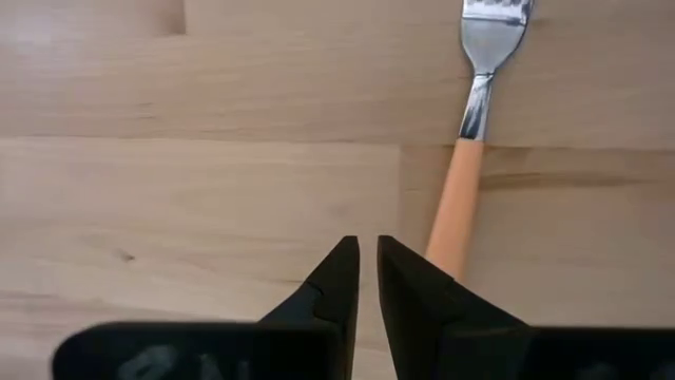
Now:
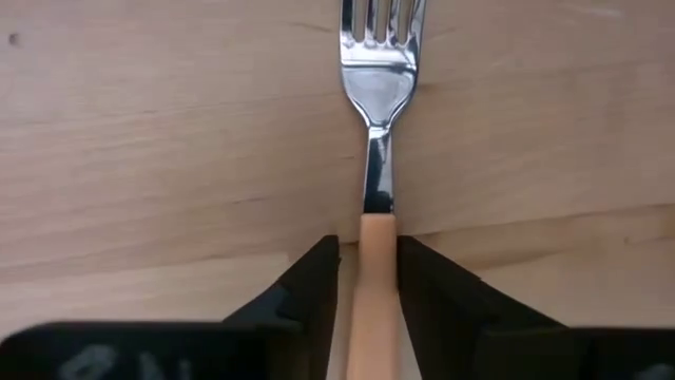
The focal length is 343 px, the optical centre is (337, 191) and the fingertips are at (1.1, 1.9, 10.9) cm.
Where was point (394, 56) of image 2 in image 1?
[510, 11]
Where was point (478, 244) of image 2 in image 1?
[563, 164]
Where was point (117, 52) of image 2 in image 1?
out of view
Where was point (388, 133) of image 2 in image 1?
[491, 79]
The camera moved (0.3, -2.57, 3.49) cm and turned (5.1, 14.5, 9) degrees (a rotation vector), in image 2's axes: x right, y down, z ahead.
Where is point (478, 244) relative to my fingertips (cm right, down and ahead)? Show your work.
Match in image 1: (563, 164)
Lens distortion: small
With the camera's turn undone = (563, 164) rotated by (-5.1, -14.5, -9) degrees = (450, 172)
Disparity in y = 172 − 244 = -72 px
Pixels from centre = 172 − 191 = -19 px
Depth = (focal length × move down − pixels from centre × move ahead) ÷ disparity = (343 × (-2.57) − (-19) × 3.49) ÷ (-72) = (-881.51 − (-66.31)) ÷ (-72) = -815.2 ÷ (-72) = 11.3 cm
Right of the camera = (x − centre x) × depth ÷ focal length = (478 − 337) × 11.3 ÷ 343 = 4.6 cm
Down from the camera = (y − centre y) × depth ÷ focal length = (244 − 191) × 11.3 ÷ 343 = 1.7 cm
Offset = (right, down, depth) − fingertips = (4.6, 1.7, 11.3) − (1.1, 1.9, 10.9) = (3.5, -0.2, 0.4) cm
Is that point where the fingertips would close? maybe
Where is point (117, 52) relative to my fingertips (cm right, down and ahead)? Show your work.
Match in image 1: out of view, so can't triangulate
Estimated depth ≈ 9.6 cm
Right of the camera = (x − centre x) × depth ÷ focal length = (117 − 337) × 9.6 ÷ 343 = -6.2 cm
Down from the camera = (y − centre y) × depth ÷ focal length = (52 − 191) × 9.6 ÷ 343 = -3.9 cm
Offset = (right, down, depth) − fingertips = (-6.2, -3.9, 9.6) − (1.1, 1.9, 10.9) = (-7.3, -5.8, -1.3) cm
Is that point where the fingertips would close? no
